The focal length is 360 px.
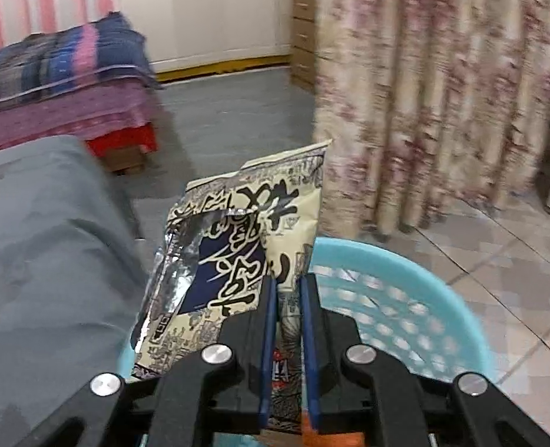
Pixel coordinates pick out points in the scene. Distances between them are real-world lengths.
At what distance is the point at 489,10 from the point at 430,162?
0.464m

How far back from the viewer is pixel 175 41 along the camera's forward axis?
2.350 metres

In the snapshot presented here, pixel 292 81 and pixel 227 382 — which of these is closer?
pixel 227 382

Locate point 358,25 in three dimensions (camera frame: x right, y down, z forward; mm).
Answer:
(166, -390, 630)

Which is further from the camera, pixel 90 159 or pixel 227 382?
pixel 90 159

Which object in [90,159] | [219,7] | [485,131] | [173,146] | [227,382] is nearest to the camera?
[227,382]

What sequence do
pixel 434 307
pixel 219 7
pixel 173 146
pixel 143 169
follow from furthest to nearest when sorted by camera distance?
1. pixel 219 7
2. pixel 173 146
3. pixel 143 169
4. pixel 434 307

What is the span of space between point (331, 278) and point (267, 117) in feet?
5.489

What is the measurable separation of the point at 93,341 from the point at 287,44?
2.914 metres

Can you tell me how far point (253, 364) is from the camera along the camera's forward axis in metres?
0.078

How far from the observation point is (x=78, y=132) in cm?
116.0

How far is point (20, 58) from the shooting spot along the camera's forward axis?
47.83 inches

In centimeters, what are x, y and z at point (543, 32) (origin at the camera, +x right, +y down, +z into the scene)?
(77.1, -52.6, 71.7)

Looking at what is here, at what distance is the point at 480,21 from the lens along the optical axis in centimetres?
69.4

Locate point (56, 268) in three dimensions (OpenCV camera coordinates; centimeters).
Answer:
(-21.1, 4.8, 30.4)

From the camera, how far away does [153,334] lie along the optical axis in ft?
0.498

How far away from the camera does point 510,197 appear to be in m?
1.059

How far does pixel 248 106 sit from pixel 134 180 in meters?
0.897

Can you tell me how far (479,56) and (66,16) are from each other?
3089 mm

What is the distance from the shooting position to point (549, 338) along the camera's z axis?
0.719 metres

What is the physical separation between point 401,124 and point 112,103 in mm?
970

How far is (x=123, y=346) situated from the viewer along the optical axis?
26.1 centimetres

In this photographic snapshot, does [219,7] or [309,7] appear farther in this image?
[219,7]
